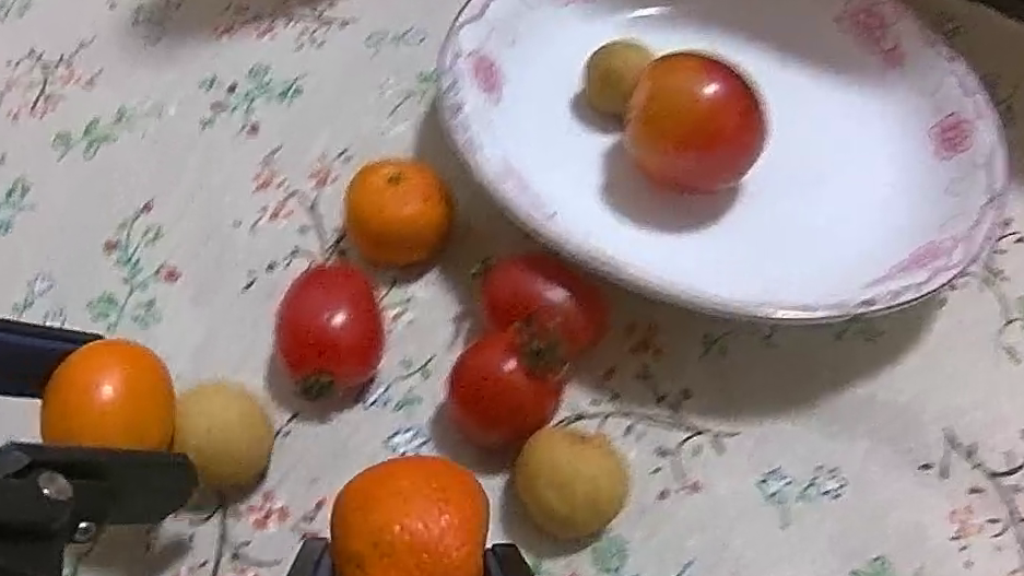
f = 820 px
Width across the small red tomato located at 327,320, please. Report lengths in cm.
About 2.8 cm.
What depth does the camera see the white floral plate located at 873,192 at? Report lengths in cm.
About 22.5 cm.
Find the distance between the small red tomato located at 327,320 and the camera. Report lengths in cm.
About 20.6 cm.
